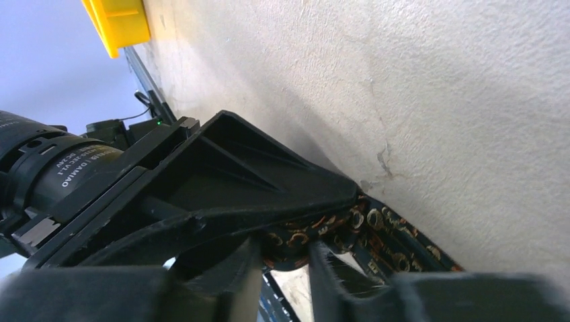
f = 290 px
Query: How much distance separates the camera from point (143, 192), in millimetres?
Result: Approx. 113 millimetres
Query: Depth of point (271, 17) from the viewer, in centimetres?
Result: Approx. 15.9 centimetres
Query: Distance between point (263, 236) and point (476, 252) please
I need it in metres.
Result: Approx. 0.083 metres
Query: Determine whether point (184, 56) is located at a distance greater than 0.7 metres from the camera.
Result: No
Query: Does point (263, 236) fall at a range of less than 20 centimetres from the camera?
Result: Yes
